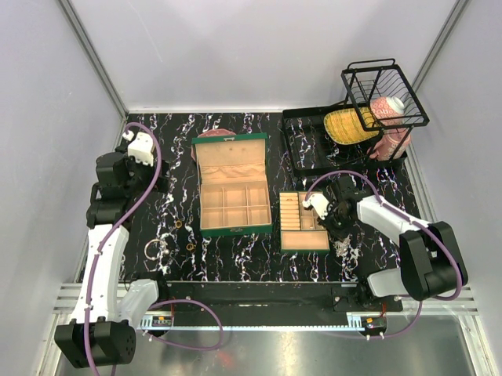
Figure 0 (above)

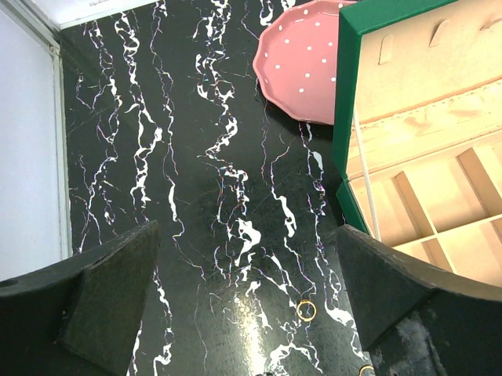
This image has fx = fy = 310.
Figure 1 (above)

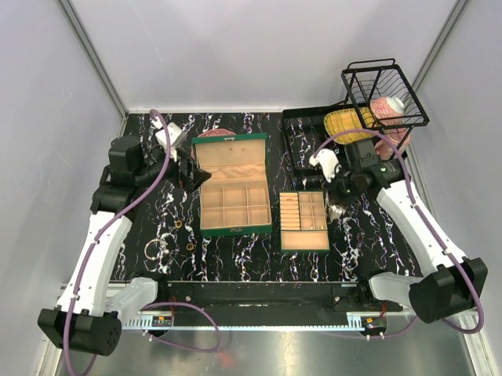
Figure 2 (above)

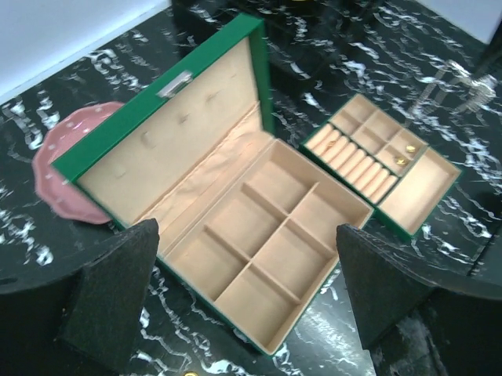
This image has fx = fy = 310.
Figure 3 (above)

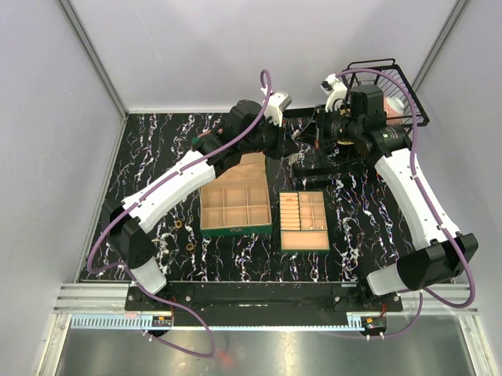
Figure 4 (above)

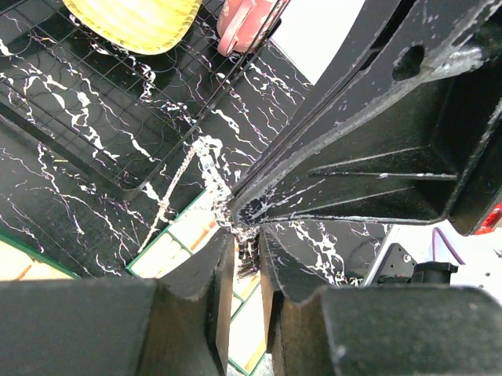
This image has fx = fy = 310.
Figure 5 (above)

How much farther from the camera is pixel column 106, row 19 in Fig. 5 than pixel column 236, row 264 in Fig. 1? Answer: 64 mm
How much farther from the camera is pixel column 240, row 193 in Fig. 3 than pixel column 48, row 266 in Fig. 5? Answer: 176 mm
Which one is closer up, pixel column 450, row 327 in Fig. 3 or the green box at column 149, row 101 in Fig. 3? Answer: Pixel column 450, row 327 in Fig. 3
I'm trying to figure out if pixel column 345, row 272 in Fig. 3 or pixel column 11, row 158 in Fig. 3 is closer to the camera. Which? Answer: Pixel column 345, row 272 in Fig. 3
